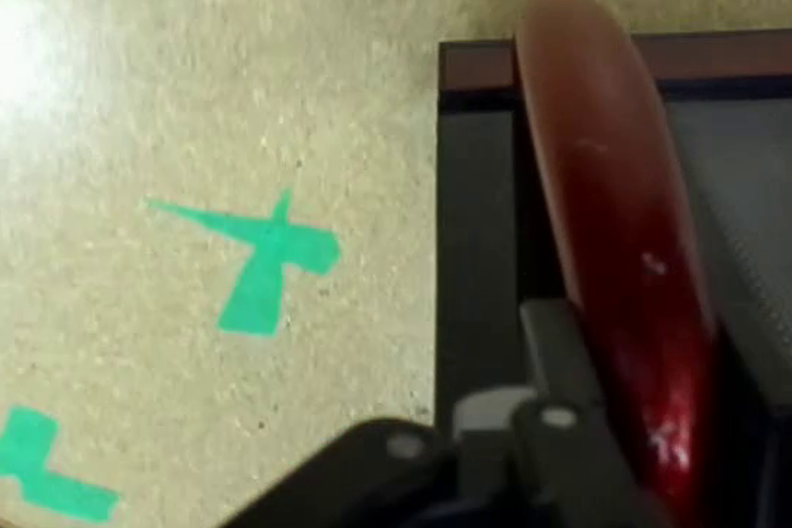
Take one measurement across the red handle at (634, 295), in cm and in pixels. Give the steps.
Physical size ≈ 1.9 cm
Opposite edges: (577, 309), (704, 280)
Apparent size = √((704 − 577)² + (309 − 280)²) = 130 px
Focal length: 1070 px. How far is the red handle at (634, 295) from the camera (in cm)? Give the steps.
Depth = focal length × physical size / apparent size = 1070 × 1.9 / 130 = 15.6 cm
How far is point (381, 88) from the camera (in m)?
0.398
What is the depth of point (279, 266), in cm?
43.4
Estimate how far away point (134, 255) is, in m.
0.431
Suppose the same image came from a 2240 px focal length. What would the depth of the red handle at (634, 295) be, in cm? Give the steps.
Depth = focal length × physical size / apparent size = 2240 × 1.9 / 130 = 32.7 cm
